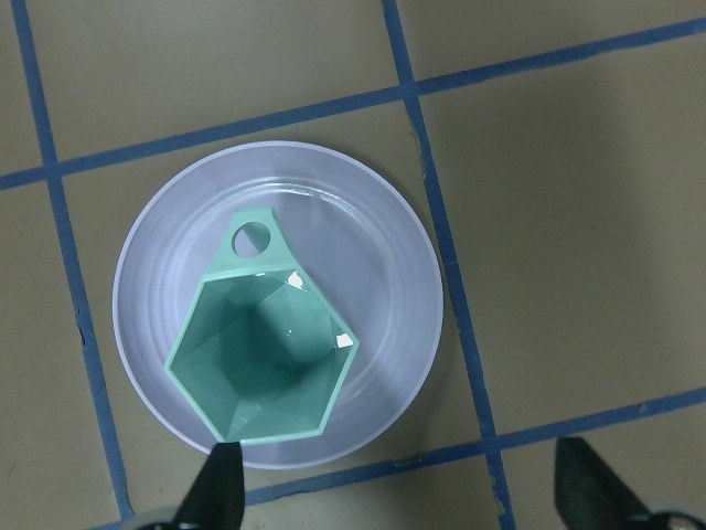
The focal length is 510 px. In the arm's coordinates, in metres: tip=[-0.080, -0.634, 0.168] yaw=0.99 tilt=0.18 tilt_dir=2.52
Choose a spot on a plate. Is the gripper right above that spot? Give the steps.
Plate: pixel (354, 232)
Going straight down, the gripper lands at: (376, 375)
Error right in the image ≈ -0.012 m
Error up in the image ≈ 0.091 m
Image right, in the arm's axes = (cos(yaw), sin(yaw)) = (cos(0.99), sin(0.99)) = (0.549, 0.836)
Image up, in the arm's axes = (-sin(yaw), cos(yaw)) = (-0.836, 0.549)
Move = error right × image right + error up × image up = -0.012 × (0.549, 0.836) + 0.091 × (-0.836, 0.549) = (-0.083, 0.040) m
New position = tip + move = (-0.080, -0.634) + (-0.083, 0.040) = (-0.163, -0.594) m
Distance to move = √((-0.083)² + 0.040²) = 0.092 m
Lined up (within 0.02 m)? 0.092 ≥ 0.02, so no
